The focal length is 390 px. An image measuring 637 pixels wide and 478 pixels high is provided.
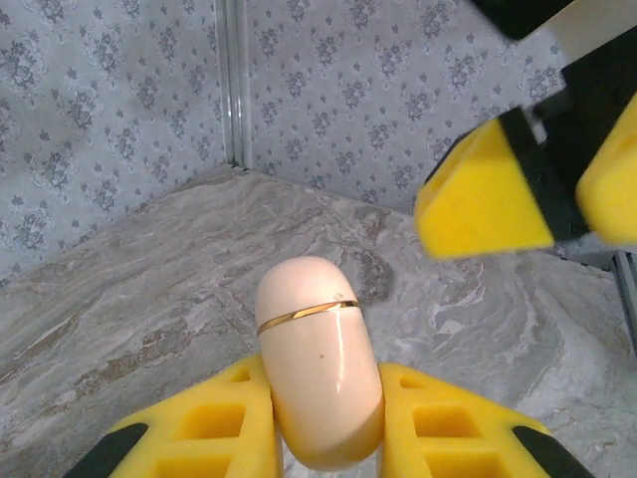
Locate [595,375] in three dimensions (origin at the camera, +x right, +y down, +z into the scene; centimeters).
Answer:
(30.5, 14.9, 42.2)

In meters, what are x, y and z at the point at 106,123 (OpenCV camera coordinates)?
(-0.299, -0.164, 0.550)

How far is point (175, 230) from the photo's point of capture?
1.910 feet

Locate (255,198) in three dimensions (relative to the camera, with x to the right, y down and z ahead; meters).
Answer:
(-0.106, -0.070, 0.678)

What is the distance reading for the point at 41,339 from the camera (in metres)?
0.41

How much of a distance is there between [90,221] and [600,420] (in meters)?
0.67

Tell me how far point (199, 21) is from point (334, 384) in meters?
0.74

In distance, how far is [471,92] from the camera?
589 millimetres

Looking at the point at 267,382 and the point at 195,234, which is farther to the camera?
the point at 195,234

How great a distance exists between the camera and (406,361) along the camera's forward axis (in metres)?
0.42

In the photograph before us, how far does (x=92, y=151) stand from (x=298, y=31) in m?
0.39

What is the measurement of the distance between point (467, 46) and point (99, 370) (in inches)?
24.48

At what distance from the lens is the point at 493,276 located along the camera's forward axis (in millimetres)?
551

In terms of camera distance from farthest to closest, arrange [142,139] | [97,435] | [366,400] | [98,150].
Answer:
[142,139] > [98,150] > [97,435] > [366,400]

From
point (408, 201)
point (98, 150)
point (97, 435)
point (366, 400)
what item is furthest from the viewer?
point (408, 201)

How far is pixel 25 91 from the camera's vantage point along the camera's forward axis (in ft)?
1.47

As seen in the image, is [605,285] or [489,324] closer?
[489,324]

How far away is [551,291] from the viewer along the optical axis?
53.4 cm

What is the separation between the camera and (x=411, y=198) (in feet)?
2.37

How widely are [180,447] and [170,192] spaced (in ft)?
2.23

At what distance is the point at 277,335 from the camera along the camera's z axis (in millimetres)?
71

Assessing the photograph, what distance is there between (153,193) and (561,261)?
66.9 centimetres

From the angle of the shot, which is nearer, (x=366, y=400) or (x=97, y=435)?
(x=366, y=400)
